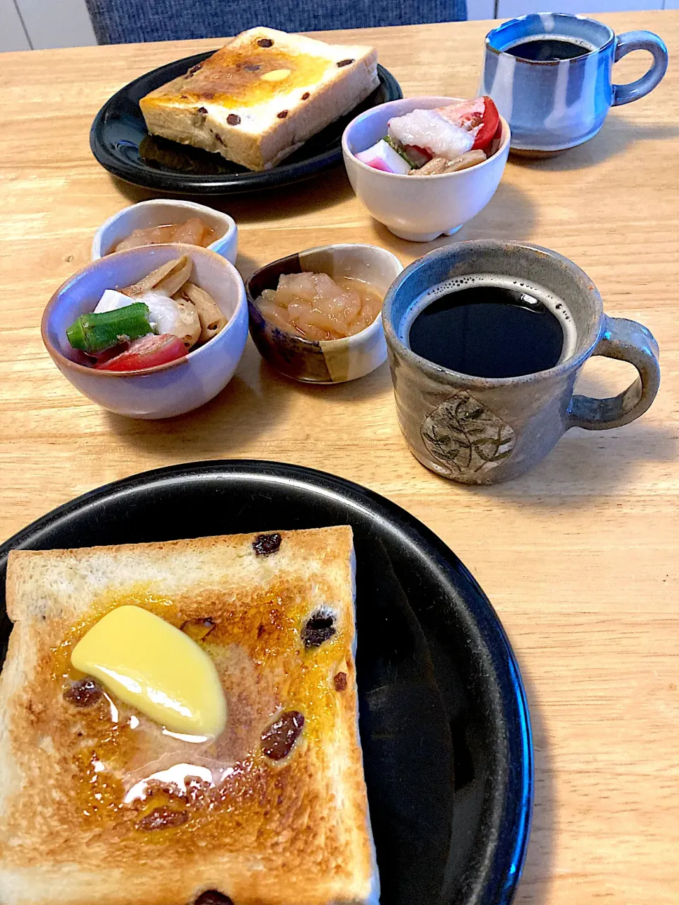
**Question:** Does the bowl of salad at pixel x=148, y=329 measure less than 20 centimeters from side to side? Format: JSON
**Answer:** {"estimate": true}

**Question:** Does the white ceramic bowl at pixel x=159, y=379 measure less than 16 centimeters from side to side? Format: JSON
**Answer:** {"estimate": true}

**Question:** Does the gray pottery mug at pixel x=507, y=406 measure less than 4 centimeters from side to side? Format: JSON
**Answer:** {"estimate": false}

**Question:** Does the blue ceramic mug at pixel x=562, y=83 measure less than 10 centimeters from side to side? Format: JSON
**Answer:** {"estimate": true}

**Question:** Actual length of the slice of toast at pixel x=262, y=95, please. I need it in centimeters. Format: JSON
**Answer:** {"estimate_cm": 15.2}

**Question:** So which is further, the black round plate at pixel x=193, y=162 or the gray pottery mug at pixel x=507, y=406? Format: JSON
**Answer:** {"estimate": "black round plate"}

